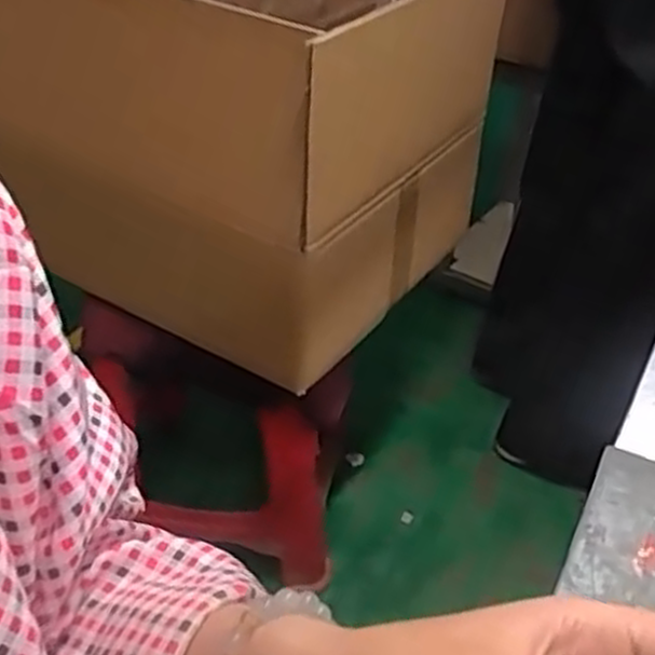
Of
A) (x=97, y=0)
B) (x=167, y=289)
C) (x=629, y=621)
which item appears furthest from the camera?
(x=167, y=289)

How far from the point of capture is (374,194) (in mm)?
874

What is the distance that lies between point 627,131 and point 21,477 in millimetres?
1086

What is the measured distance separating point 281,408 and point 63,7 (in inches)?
24.06

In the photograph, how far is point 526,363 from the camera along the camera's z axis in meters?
1.47

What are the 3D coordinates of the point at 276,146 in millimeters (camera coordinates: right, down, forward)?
(-47, -168, 788)

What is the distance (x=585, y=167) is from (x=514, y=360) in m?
0.39

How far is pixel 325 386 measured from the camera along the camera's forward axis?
1.23 m

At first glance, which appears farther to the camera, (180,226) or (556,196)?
(556,196)

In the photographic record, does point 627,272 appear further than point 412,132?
Yes

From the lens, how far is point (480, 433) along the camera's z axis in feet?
5.06

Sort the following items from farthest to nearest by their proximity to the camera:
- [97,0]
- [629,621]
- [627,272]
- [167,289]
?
[627,272] → [167,289] → [97,0] → [629,621]

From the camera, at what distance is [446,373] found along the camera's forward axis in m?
1.57

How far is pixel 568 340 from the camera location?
141.2cm

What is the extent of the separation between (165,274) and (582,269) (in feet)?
2.43

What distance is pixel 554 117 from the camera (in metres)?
1.26

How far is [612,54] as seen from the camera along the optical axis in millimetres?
1140

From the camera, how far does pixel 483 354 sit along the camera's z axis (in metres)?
1.52

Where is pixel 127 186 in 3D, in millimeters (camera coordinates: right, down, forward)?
(-201, -143, 862)

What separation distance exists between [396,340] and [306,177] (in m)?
0.84

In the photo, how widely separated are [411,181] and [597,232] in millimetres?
487

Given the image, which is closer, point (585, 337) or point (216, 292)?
point (216, 292)

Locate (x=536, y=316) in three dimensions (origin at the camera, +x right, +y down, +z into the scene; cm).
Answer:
(36.3, -1.9, 143.7)
